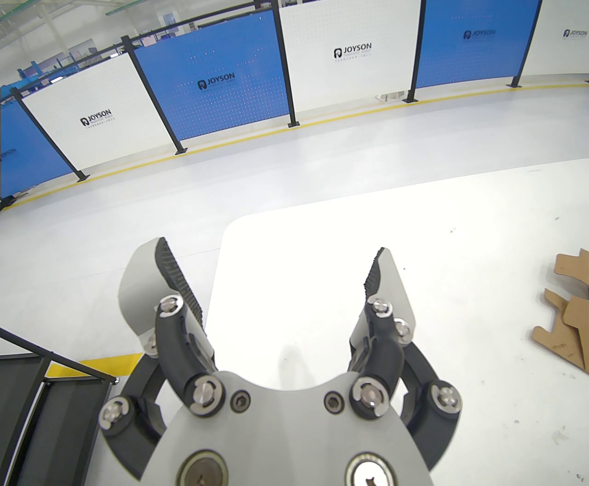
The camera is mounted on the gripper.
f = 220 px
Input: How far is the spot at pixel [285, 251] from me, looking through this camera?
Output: Depth: 36.6 centimetres.
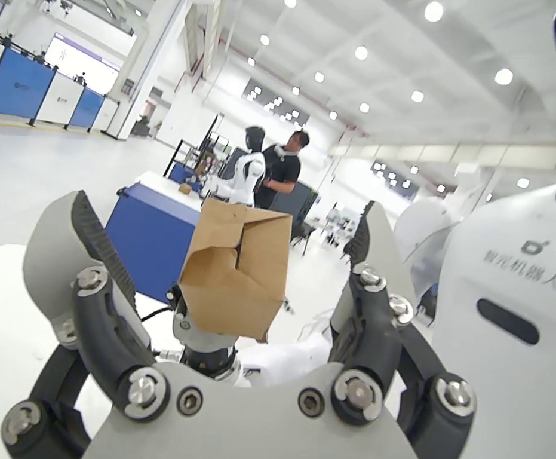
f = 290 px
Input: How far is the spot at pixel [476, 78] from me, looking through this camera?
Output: Depth: 464.9 centimetres.
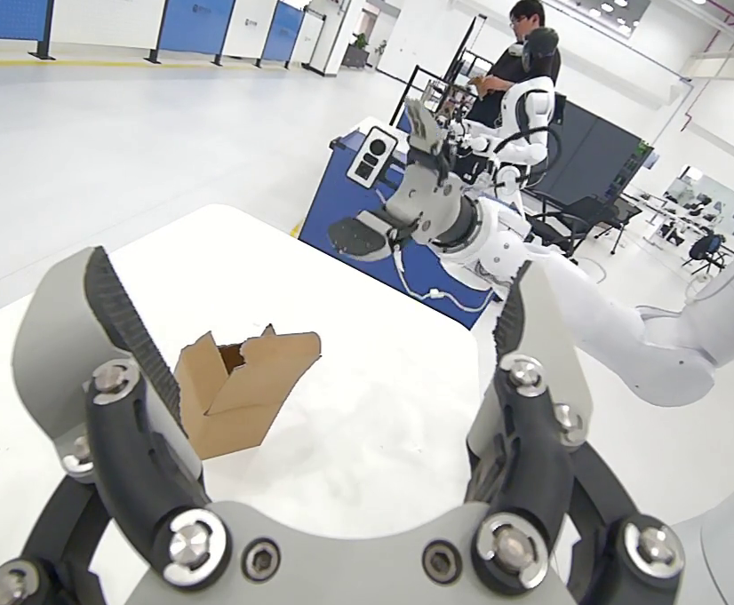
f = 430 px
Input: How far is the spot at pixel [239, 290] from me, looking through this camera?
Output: Depth: 65.7 centimetres.
